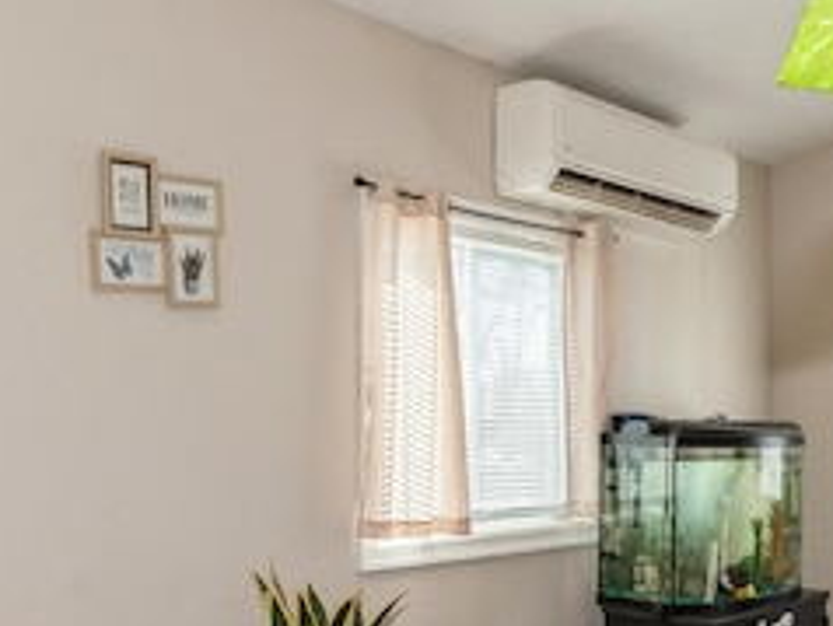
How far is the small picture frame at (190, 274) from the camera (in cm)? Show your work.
Opposite edges: (193, 232), (193, 307)
Actual size ≈ 16.4 cm
Apparent size = 307 − 232 = 75 px
Focal length ≈ 1100 px
Distance from the camera = focal length × actual size ÷ apparent size = 1100 × 16.4 ÷ 75 = 240.5 cm
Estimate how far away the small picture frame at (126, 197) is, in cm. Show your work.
Opposite edges: (129, 154), (131, 233)
Actual size ≈ 16.3 cm
Apparent size = √((131 − 129)² + (233 − 154)²) = 79 px
Distance from the camera = focal length × actual size ÷ apparent size = 1100 × 16.3 ÷ 79 = 227.0 cm
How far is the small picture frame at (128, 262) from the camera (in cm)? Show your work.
Opposite edges: (90, 262), (165, 262)
Actual size ≈ 15.4 cm
Apparent size = 165 − 90 = 75 px
Distance from the camera = focal length × actual size ÷ apparent size = 1100 × 15.4 ÷ 75 = 225.9 cm
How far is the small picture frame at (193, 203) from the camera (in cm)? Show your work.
Opposite edges: (157, 204), (222, 204)
Actual size ≈ 14.2 cm
Apparent size = 222 − 157 = 65 px
Distance from the camera = focal length × actual size ÷ apparent size = 1100 × 14.2 ÷ 65 = 240.3 cm
